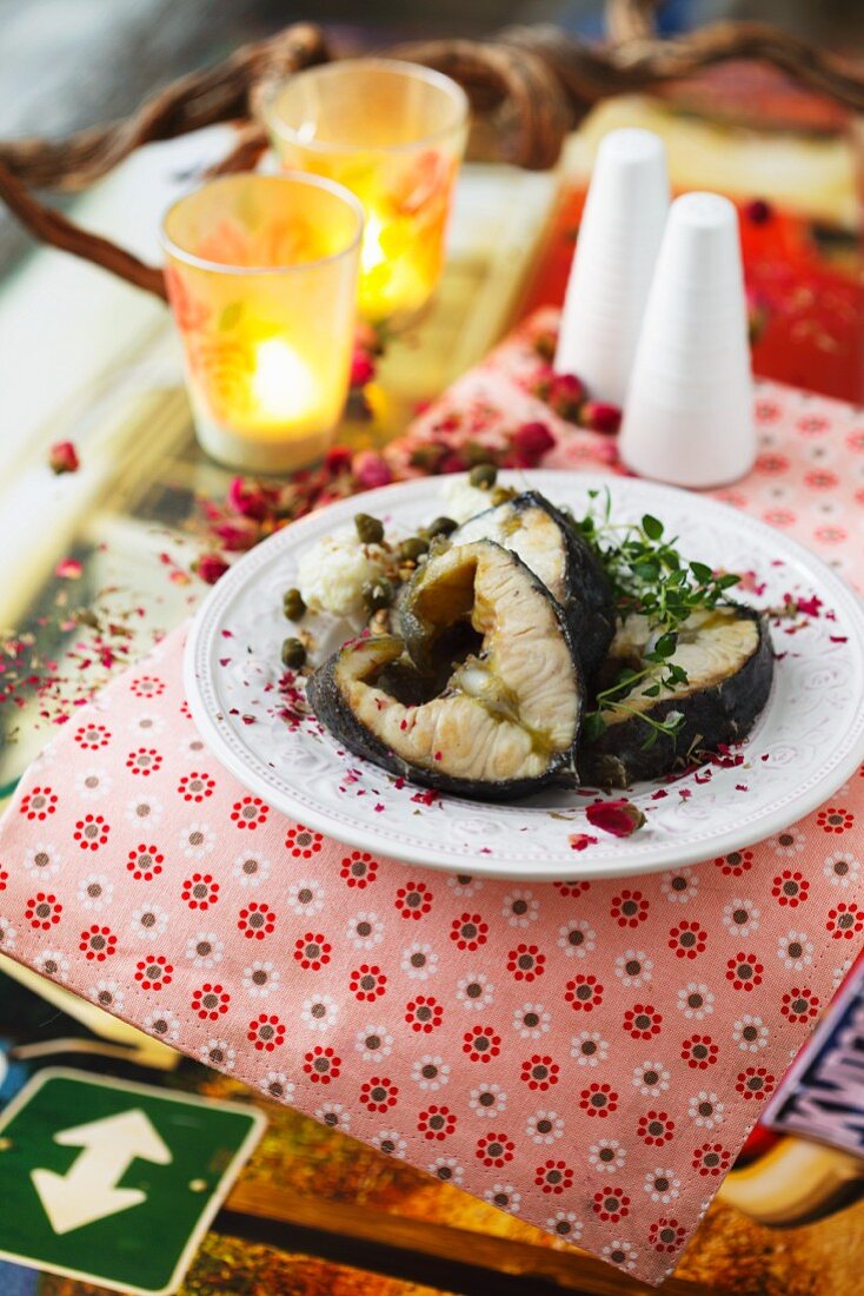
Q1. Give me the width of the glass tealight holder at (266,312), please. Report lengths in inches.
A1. 2.2 inches

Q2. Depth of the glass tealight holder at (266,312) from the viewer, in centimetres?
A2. 64.5 centimetres

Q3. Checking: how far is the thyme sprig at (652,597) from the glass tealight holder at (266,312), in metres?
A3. 0.178 metres

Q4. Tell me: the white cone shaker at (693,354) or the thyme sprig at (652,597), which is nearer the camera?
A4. The thyme sprig

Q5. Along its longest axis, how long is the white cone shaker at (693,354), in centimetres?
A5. 8.7 centimetres

